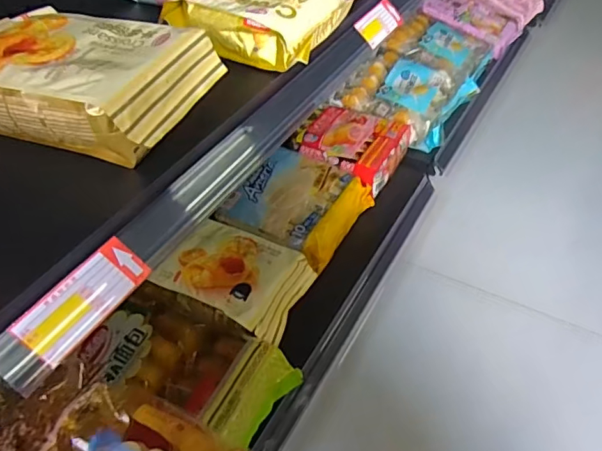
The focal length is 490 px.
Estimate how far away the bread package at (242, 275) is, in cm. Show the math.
Endpoints: (152, 271), (281, 338)
Actual span ≈ 20.4 cm
Apparent span = √((281 − 152)² + (338 − 271)²) = 145 px
Distance = focal length × actual span / apparent span = 490 × 20.4 / 145 = 68.9 cm
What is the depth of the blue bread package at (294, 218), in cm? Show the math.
Endpoints: (214, 215), (373, 199)
Actual span ≈ 25.6 cm
Apparent span = √((373 − 214)² + (215 − 199)²) = 160 px
Distance = focal length × actual span / apparent span = 490 × 25.6 / 160 = 78.4 cm
